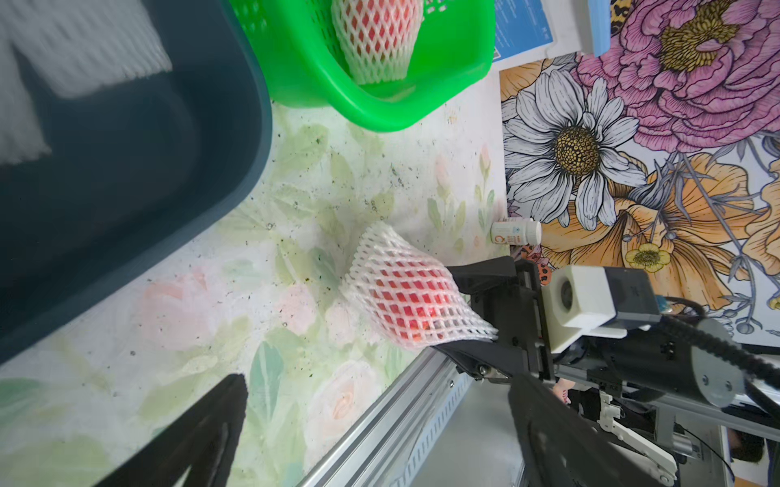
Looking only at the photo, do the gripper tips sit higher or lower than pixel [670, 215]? Lower
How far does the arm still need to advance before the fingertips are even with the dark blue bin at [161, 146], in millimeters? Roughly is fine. ~88 mm
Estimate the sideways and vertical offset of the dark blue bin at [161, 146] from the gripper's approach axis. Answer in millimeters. Left by 117 mm, up by 62 mm
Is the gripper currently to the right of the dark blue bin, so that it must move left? Yes
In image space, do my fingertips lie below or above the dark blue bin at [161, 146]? Below
